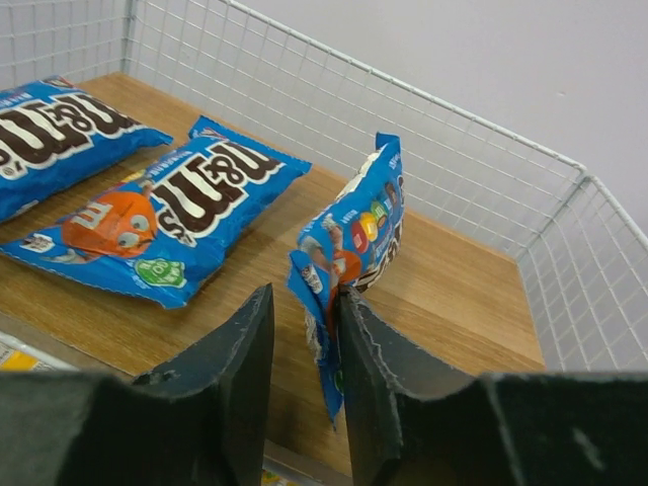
Compare the depth of the point at (584, 27) and the point at (317, 448). Which is farther? Return JSON.
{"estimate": "point at (584, 27)"}
Locate a blue bag with one point. Return JSON.
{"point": [353, 238]}
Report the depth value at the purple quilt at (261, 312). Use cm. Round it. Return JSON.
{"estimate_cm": null}
What's the camera depth reading for the point at (350, 38), in cm? Round it. Return JSON.
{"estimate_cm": 34}
Work out how far the shelf at (450, 294) is from the camera's viewpoint. Use cm. Round it. Return JSON.
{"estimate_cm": 23}
